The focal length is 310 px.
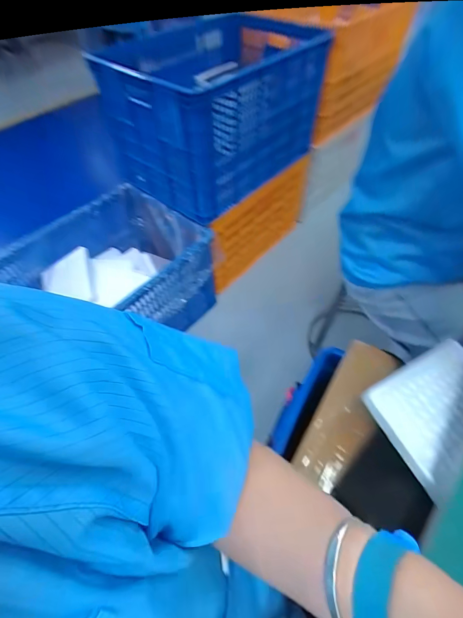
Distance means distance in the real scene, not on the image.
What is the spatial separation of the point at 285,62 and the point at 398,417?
105.1 cm

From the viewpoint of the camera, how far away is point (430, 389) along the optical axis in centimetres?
43.4

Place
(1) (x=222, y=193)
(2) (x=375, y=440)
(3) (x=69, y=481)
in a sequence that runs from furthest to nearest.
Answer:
(1) (x=222, y=193), (2) (x=375, y=440), (3) (x=69, y=481)

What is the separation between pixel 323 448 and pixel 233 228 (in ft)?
2.756

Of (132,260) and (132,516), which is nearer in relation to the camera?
(132,516)

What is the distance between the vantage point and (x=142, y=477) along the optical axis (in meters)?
0.147

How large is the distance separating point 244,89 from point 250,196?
1.090 ft

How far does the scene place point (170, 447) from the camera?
0.540 ft

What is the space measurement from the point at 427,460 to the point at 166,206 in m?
1.020

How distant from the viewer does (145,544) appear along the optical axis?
0.156 metres

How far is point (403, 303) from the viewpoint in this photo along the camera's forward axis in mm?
634

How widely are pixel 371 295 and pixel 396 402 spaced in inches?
13.61

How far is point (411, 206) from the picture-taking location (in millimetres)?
547

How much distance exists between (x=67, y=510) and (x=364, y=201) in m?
0.674

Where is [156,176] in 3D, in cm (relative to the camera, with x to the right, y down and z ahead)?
(-25.8, -45.3, 104.7)

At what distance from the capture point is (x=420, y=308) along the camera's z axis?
0.630 meters

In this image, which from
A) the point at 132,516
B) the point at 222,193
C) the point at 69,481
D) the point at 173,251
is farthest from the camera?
the point at 173,251

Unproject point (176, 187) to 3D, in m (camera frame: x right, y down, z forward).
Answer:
(-0.186, -0.410, 1.038)

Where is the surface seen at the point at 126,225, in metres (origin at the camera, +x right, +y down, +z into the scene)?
(-0.421, -0.331, 1.223)

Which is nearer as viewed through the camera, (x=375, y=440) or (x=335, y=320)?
(x=375, y=440)

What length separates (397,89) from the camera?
0.496 m

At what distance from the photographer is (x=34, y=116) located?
6.480 feet

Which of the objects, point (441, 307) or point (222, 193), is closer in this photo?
point (441, 307)
